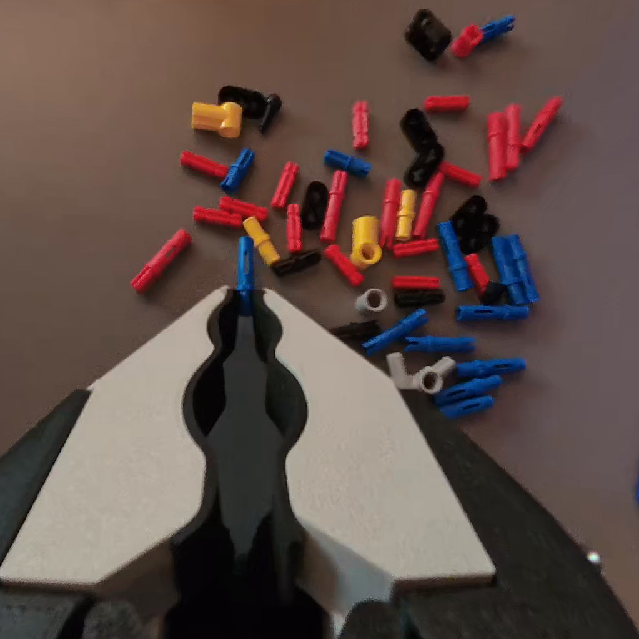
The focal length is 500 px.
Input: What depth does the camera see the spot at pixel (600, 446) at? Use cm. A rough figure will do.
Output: Estimated at 18 cm.
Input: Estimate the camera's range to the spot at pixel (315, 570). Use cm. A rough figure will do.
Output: 7 cm from the camera.
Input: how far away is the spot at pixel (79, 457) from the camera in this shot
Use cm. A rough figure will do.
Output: I'd estimate 7 cm.
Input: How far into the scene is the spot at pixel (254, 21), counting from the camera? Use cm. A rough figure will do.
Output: Somewhere near 18 cm.
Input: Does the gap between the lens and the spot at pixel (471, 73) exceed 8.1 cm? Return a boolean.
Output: True
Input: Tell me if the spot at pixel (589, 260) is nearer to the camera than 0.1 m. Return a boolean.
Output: False
